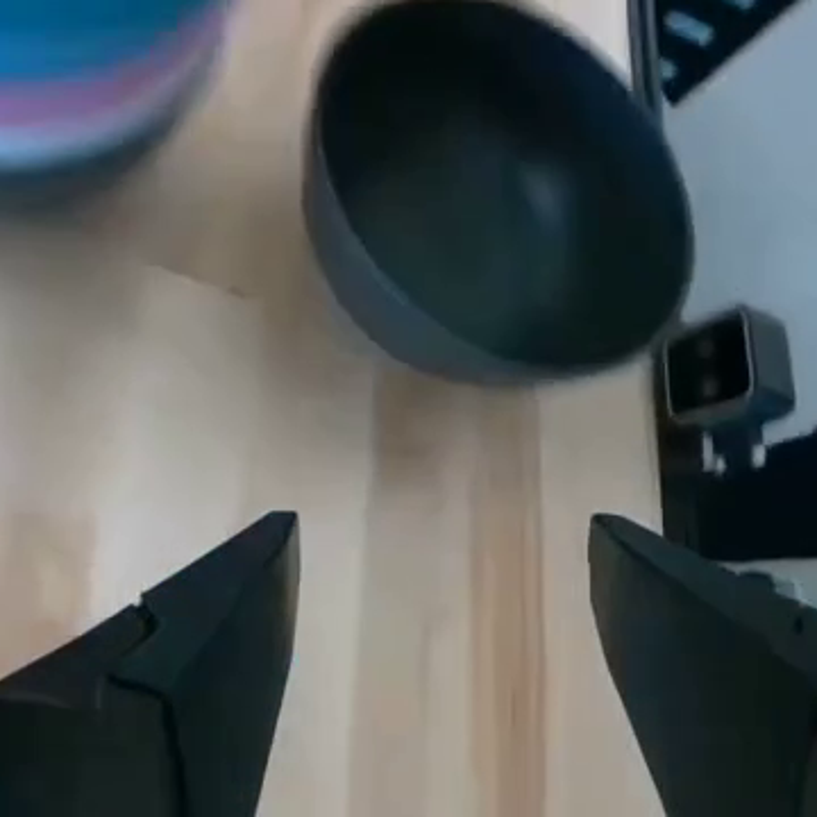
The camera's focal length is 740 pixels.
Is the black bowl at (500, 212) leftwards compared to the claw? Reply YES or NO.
NO
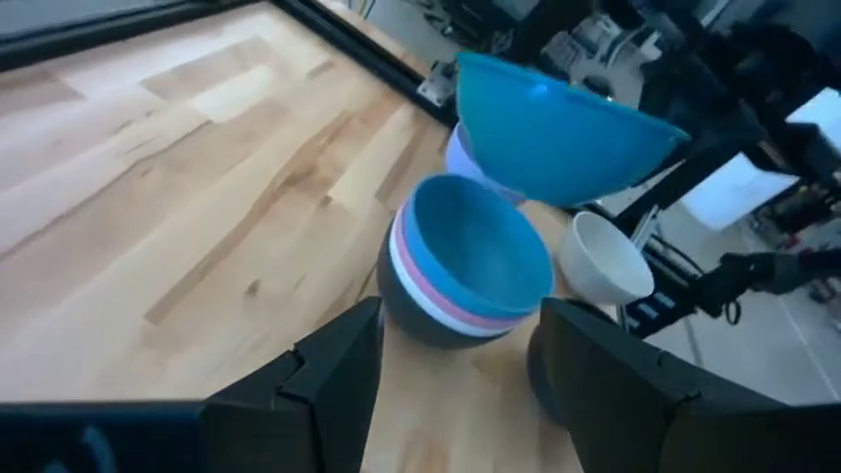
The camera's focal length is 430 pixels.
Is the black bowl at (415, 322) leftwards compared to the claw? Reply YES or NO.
YES
